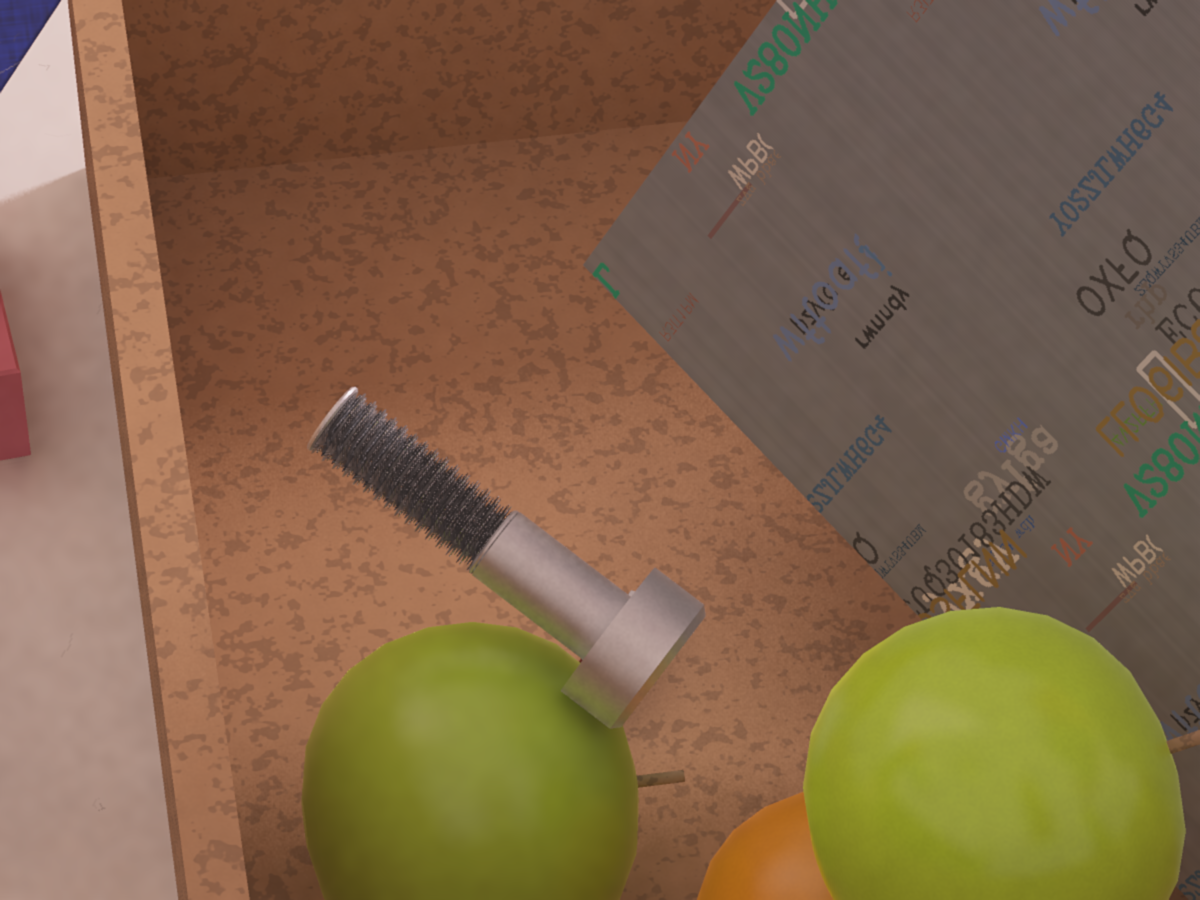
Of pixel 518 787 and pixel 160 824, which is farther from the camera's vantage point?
pixel 160 824

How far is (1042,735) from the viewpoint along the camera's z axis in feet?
2.406

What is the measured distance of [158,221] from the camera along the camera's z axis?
3.354ft

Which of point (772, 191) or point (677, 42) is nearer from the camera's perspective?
point (772, 191)

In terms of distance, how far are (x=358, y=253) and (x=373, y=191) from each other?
0.023m

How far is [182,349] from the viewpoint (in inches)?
38.95

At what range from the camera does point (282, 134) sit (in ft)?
3.383

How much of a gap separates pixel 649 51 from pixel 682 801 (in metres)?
0.225

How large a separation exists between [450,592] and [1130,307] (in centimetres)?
20.6

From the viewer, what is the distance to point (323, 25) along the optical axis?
1010 millimetres

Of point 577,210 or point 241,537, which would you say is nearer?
point 241,537

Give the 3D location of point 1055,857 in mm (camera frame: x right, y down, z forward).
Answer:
(80, 71, 731)

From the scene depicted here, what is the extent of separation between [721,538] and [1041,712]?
21.7 cm

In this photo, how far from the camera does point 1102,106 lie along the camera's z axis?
2.524 ft

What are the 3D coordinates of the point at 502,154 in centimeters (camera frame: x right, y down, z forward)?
(-2.4, -7.4, 104.1)

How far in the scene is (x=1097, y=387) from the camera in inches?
31.56

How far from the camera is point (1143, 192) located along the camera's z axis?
77.3 cm
